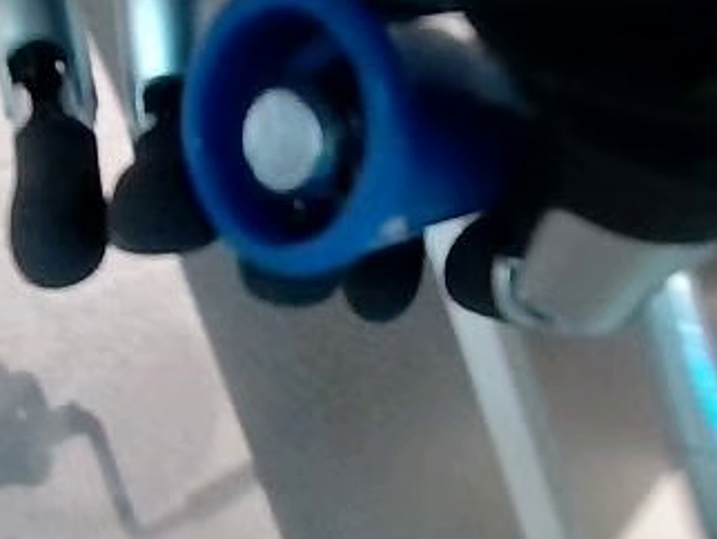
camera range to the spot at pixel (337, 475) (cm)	60.2
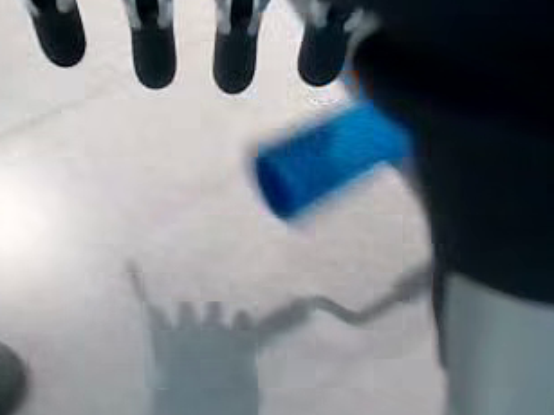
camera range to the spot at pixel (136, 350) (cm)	46.1
